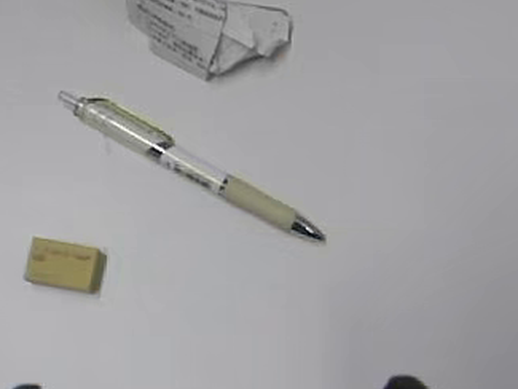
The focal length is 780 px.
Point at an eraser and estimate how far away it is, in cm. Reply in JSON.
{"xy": [58, 265], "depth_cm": 36.7}
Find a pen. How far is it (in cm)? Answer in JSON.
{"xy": [118, 123], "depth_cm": 37.8}
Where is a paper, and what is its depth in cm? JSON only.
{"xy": [204, 34], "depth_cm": 37.0}
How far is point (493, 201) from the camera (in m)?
0.38
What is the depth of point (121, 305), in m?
0.38
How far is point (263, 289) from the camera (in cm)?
37.5
